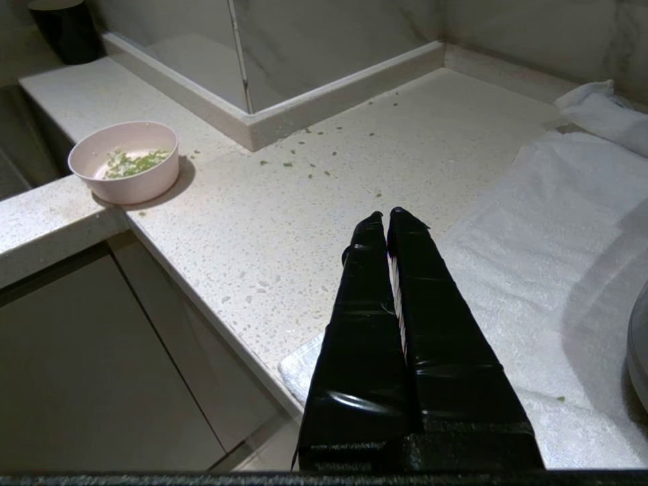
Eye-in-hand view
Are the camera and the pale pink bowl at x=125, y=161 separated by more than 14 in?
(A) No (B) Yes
B
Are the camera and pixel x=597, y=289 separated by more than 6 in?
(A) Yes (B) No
A
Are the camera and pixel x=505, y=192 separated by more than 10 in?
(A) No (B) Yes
B
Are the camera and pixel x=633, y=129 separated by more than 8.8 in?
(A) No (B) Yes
B
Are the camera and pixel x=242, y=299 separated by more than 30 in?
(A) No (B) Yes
A
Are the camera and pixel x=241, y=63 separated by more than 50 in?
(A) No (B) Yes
A
